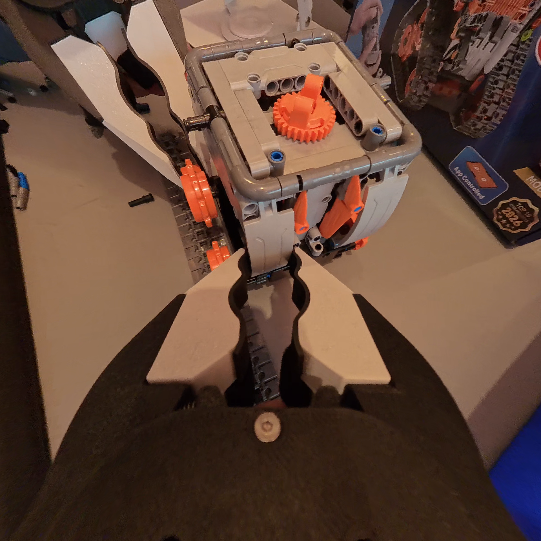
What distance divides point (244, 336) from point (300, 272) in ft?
0.15

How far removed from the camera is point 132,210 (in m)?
0.23

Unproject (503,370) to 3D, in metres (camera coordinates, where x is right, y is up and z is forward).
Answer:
(0.180, -0.078, 0.175)

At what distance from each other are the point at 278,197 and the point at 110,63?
15.3cm

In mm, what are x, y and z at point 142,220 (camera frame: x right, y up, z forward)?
(-128, 50, 226)

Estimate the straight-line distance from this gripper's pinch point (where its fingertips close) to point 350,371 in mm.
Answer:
100

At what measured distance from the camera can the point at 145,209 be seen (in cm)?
23.1

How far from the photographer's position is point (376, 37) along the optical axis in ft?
0.83

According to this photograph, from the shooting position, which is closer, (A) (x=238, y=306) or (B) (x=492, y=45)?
(A) (x=238, y=306)

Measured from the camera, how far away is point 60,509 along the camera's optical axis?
41 millimetres

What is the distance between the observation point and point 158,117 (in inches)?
10.84

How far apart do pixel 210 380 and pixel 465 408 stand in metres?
0.20

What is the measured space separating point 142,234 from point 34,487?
191 millimetres

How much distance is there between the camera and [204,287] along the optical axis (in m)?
0.10

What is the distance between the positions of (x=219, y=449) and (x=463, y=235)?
26.7cm

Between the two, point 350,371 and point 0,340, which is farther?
point 0,340

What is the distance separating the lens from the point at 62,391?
17.4 cm

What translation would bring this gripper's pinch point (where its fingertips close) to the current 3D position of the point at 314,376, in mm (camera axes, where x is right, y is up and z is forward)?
(13, -48, -82)

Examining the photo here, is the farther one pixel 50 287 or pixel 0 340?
pixel 50 287

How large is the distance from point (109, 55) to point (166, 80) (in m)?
0.03

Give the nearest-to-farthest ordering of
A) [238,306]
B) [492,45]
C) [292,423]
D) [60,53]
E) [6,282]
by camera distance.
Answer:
[292,423], [238,306], [60,53], [492,45], [6,282]

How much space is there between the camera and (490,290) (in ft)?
0.65

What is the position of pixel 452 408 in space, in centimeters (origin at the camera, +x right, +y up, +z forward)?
(4.6, -3.5, 5.7)

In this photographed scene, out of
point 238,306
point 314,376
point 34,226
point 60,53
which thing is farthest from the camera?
point 34,226

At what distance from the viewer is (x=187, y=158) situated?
0.25 meters

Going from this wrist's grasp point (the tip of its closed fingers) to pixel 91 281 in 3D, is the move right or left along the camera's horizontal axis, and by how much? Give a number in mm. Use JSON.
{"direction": "left", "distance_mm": 162}

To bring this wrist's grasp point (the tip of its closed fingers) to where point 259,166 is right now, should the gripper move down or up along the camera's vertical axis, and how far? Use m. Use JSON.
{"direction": "up", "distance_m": 0.026}
